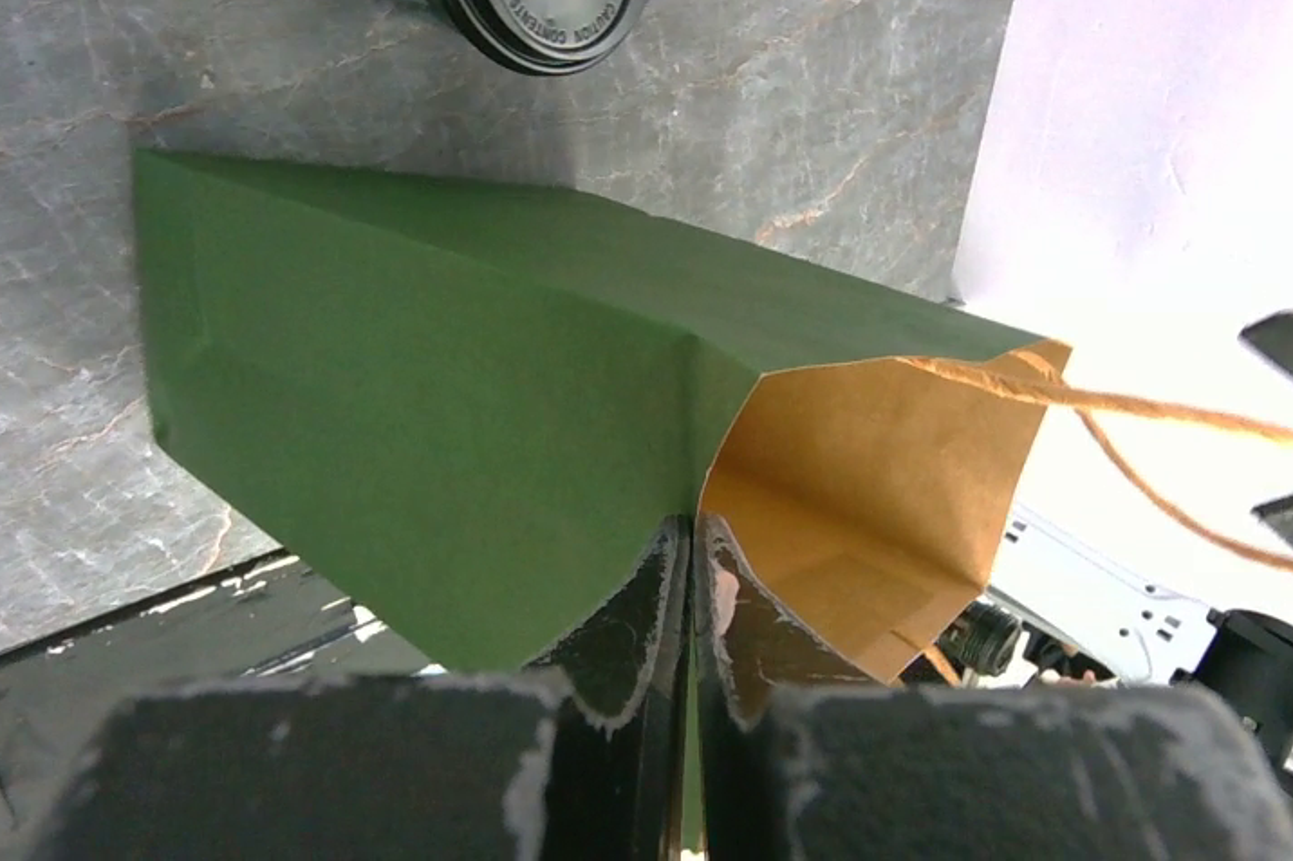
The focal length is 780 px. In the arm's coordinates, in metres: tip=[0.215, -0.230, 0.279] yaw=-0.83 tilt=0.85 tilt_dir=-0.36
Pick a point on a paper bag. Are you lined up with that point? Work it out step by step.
Paper bag: at (466, 363)
Spot straight below the gripper: (219, 239)
Gap right in the picture ≈ -0.006 m, ignoring height (the point only appears right of the landing spot because of the viewpoint)
Gap up in the picture ≈ 0.013 m, ignoring height (the point only appears below the landing spot because of the viewpoint)
Picture right, in the arm's axes = (cos(yaw), sin(yaw)) = (cos(-0.83), sin(-0.83)) = (0.675, -0.738)
Picture up, in the arm's axes = (-sin(yaw), cos(yaw)) = (0.738, 0.675)
Move = gap right × picture right + gap up × picture up = -0.006 × (0.675, -0.738) + 0.013 × (0.738, 0.675) = (0.006, 0.013) m
Goal = tip + move = (0.215, -0.230) + (0.006, 0.013) = (0.221, -0.217) m
Distance to move = √(0.006² + 0.013²) = 0.014 m
Lined up (within 0.02 m)? 0.014 < 0.02, so yes
